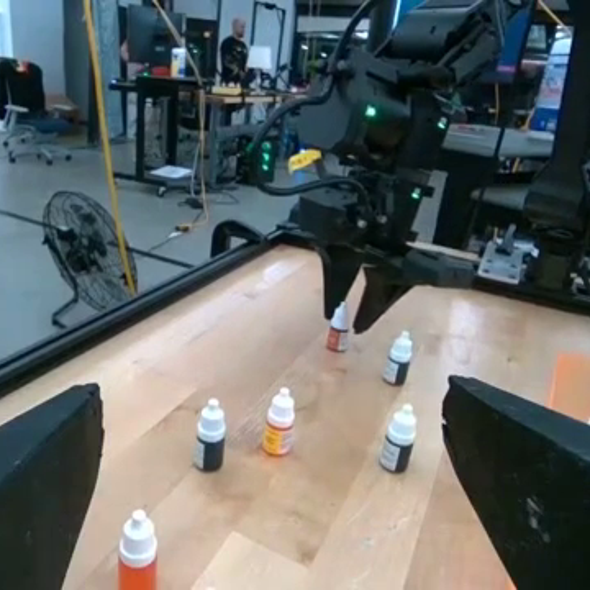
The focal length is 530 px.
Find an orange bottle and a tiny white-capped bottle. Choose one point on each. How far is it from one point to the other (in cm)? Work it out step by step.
Orange bottle: pixel (138, 548), depth ~ 25.2 cm
Tiny white-capped bottle: pixel (400, 354), depth ~ 45.9 cm
Difference in the image plane ~ 20.8 cm
Depth difference = 45.9 - 25.2 = 20.7 cm
Straight-line distance = sqrt(difference in the image plane**2 + depth difference**2) = sqrt(20.8**2 + 20.7**2) = 29.3 cm
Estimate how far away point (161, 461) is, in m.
0.360
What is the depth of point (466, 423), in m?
0.096
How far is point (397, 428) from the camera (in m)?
0.357
